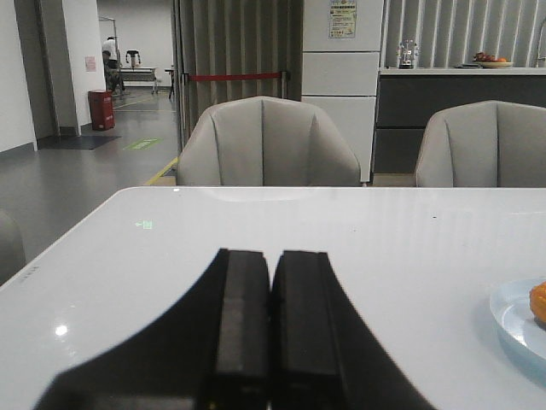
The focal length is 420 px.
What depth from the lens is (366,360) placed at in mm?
74

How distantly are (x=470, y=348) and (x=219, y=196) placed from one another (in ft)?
1.832

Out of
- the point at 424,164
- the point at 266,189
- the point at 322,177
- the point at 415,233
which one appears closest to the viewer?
the point at 415,233

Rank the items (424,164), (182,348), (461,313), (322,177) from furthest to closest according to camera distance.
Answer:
(322,177)
(424,164)
(461,313)
(182,348)

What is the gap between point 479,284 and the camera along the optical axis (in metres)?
0.515

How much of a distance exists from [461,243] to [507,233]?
9.1 cm

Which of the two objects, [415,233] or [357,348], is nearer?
[357,348]

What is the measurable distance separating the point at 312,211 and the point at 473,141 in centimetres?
54.5

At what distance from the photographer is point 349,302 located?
0.301ft

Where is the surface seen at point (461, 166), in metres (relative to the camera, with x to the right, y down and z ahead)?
(0.469, -0.049, 1.054)

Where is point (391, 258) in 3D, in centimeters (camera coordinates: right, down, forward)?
(16.4, 10.1, 58.5)

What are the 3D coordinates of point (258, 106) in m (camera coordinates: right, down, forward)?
(-0.043, -0.220, 1.159)

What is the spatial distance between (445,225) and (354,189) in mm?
231

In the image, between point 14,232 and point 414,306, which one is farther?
point 14,232

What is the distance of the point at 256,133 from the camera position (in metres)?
1.155

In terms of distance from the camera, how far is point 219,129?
111.0 cm

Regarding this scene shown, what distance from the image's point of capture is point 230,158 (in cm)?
112.4

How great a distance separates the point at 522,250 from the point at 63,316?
603 mm

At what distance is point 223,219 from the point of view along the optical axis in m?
0.735

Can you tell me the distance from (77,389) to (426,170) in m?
1.012

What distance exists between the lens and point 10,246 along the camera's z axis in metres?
0.714

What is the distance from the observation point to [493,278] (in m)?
0.529

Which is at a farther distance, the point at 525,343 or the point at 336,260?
the point at 336,260
